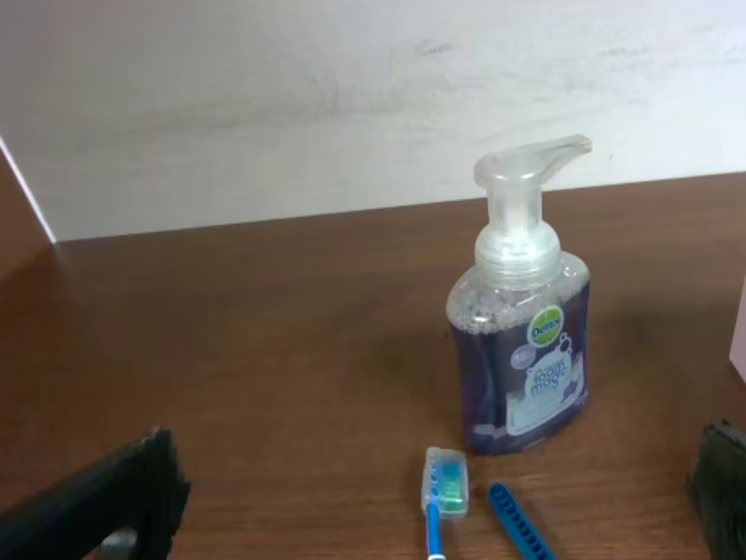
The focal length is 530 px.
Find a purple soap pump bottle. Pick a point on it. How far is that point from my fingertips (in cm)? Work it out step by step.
Where the fingertips would meet: pixel (437, 454), depth ≈ 9.5 cm
Purple soap pump bottle: pixel (518, 297), depth ≈ 25.6 cm
Forward = object depth − fingertip depth = 25.6 − 9.5 = 16.1 cm
Right of the fingertips ≈ 3.7 cm
Down from the fingertips ≈ -1.9 cm
Straight-line distance = √(forward² + right² + down²) = √(16.1² + 3.7² + (-1.9)²) = 16.6 cm
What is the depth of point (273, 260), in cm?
56.1
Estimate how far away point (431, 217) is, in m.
0.605
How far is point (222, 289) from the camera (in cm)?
52.1
